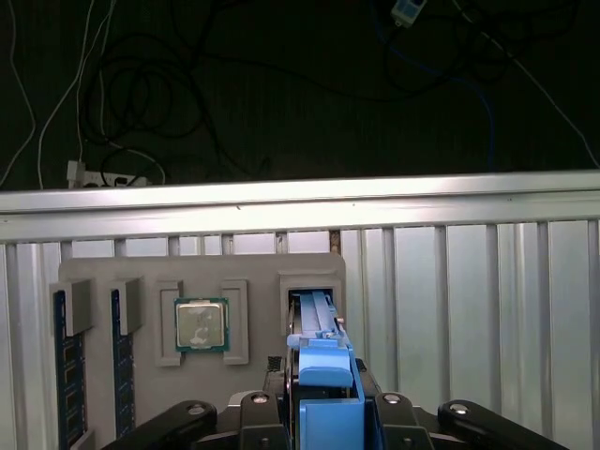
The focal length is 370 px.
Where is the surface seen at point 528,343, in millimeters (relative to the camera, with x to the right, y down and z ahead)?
(176, 87, 282)

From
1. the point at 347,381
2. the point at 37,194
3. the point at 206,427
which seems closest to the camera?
the point at 206,427

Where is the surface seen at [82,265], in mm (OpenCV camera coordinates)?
(-157, 26, 265)

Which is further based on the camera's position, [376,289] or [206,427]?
[376,289]

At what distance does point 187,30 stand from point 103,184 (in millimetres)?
514

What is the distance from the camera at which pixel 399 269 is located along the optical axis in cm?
27.9

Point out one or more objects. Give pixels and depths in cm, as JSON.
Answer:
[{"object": "CPU", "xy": [201, 324], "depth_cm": 25.5}, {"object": "ribbed bench", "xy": [469, 309], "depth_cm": 28.1}, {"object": "grey holder", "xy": [253, 272], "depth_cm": 26.7}]

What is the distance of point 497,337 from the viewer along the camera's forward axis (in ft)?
0.924

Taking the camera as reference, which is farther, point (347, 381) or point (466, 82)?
point (466, 82)

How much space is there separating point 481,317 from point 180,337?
22.3 cm

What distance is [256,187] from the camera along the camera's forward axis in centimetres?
27.4

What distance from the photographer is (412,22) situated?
1094 millimetres

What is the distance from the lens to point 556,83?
3.658 ft

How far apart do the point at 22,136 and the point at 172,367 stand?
3.836 feet

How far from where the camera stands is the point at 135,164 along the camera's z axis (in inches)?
42.97

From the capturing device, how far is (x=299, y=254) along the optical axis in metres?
0.270

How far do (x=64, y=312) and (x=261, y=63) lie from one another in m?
1.006

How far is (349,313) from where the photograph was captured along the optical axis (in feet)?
0.912
